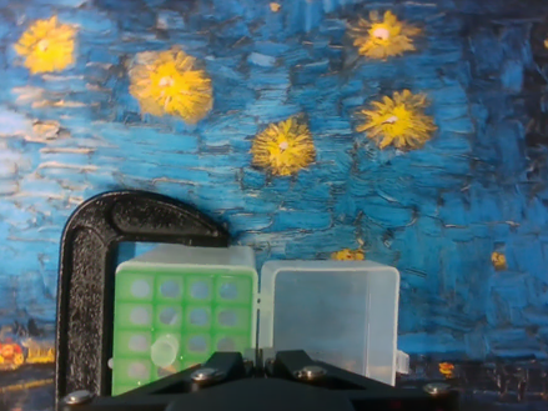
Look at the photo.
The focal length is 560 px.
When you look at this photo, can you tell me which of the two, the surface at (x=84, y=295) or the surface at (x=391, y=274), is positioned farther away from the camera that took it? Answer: surface at (x=84, y=295)
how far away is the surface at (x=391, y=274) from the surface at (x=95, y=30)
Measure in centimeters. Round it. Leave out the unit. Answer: 30
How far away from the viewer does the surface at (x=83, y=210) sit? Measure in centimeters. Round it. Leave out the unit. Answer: 46
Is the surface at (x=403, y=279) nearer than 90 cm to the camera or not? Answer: Yes.
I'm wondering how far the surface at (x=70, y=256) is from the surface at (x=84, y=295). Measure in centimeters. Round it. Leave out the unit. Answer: 3
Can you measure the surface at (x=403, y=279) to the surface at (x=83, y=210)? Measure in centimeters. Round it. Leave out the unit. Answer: 27
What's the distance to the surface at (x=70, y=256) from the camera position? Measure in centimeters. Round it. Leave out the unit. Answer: 46
